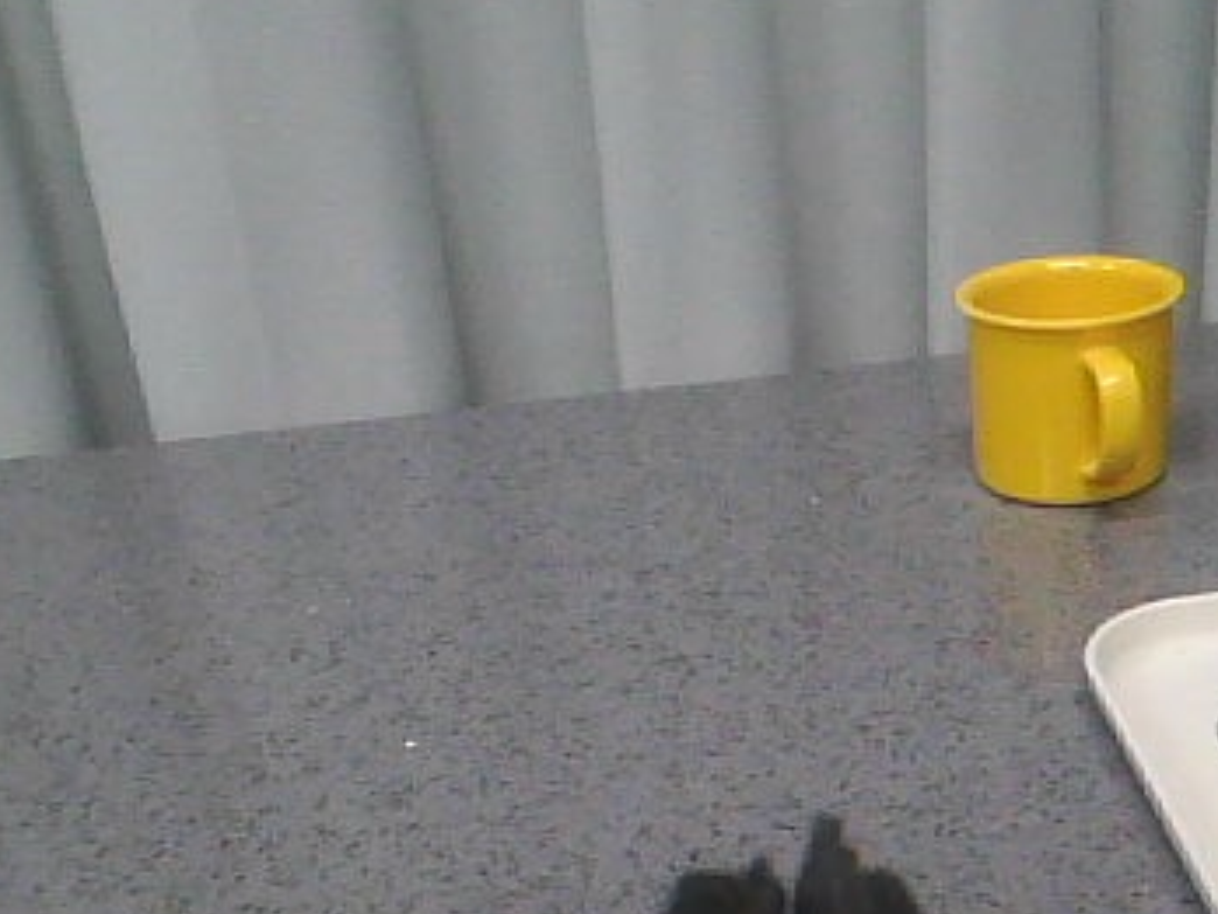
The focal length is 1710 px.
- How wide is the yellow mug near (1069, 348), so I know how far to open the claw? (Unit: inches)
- 2.6 inches.
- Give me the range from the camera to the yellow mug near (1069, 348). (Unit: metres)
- 0.553 metres.
